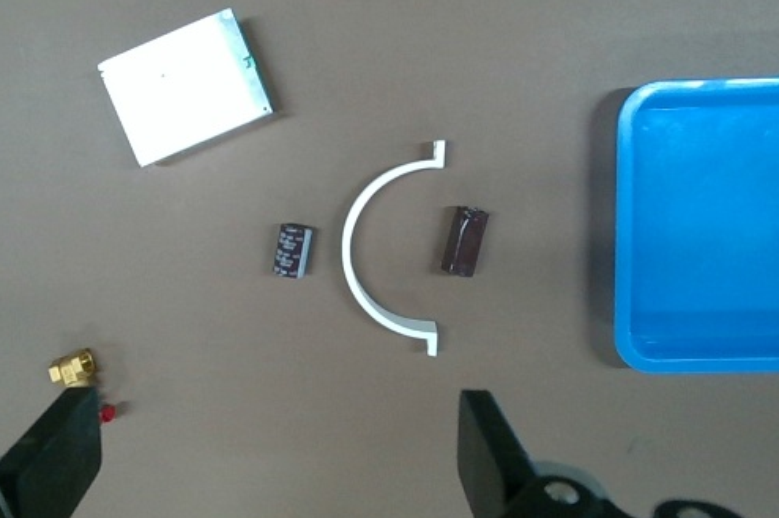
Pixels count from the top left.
What's the move from fingertips to the brown capacitor at (472, 221), per gripper axis? Give it in metres. Return JSON. Positive means left and down and forward. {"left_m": -0.149, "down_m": -0.002, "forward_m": 0.390}
How far would my fingertips travel in a straight line to get to the white curved bracket at (415, 328)? Give it in metres. Return JSON. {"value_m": 0.420}
